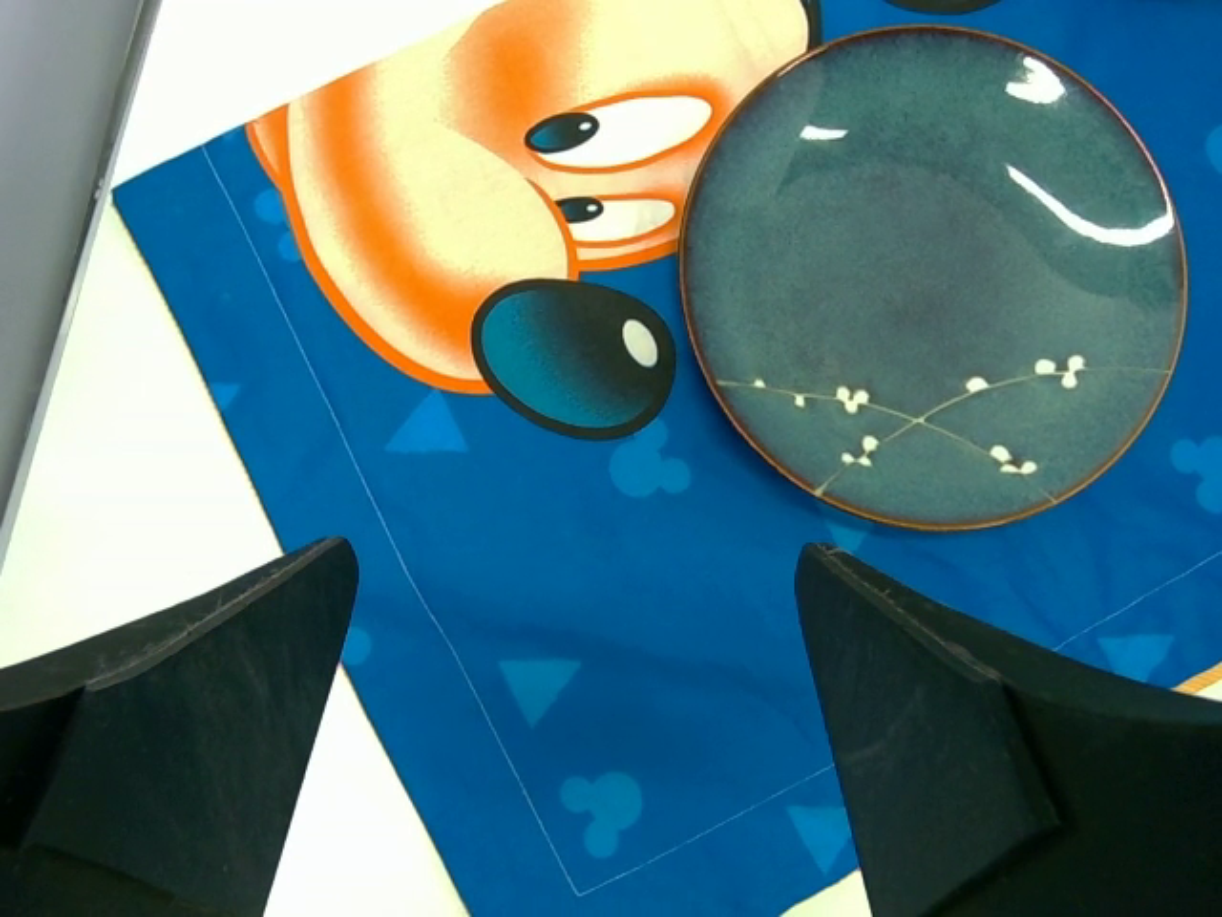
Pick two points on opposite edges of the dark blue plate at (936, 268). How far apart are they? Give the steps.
True span ≈ 21.4 cm
Edges: (680, 278), (1188, 278)
Apparent span = 1188 - 680 = 508 px
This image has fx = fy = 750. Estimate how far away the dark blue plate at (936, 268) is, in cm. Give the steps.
Depth = focal length * true span / apparent span = 750 * 21.4 / 508 = 31.6 cm
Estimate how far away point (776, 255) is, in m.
0.321
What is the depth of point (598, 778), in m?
0.315
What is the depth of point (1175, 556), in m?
0.325
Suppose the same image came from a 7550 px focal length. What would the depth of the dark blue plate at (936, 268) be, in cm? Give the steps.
Depth = focal length * true span / apparent span = 7550 * 21.4 / 508 = 318.1 cm
